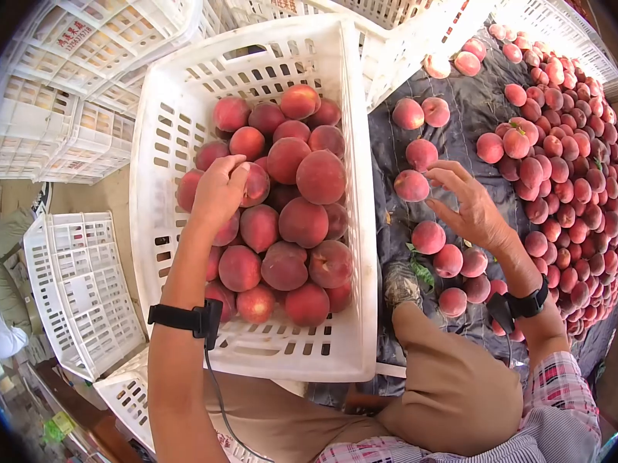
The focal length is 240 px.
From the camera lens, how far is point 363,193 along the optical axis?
0.797ft

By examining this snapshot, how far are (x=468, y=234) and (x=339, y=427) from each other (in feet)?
1.32

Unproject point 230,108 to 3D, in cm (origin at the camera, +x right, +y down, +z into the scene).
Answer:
(-16.0, -25.0, 41.5)

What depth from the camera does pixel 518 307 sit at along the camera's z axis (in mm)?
222

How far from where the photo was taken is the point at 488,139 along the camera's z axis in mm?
440

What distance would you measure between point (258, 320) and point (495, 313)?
15.40 inches

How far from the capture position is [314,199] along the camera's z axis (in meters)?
0.33

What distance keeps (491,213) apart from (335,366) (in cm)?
28.3

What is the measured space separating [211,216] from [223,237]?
119 millimetres

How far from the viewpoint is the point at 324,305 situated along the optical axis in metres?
0.39

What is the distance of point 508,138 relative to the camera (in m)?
0.39

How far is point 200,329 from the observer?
0.23 metres

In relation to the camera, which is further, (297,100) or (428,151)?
(428,151)

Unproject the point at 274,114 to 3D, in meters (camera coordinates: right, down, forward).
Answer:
(-0.069, -0.232, 0.427)

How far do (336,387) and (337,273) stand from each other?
438mm

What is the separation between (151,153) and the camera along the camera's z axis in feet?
1.02

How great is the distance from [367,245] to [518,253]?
21.2cm

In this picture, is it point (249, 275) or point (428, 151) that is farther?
point (428, 151)

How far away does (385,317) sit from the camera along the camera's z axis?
0.56 meters

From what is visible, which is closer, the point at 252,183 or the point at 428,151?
the point at 252,183

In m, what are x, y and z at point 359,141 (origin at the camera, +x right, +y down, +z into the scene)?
(0.054, -0.098, 0.240)
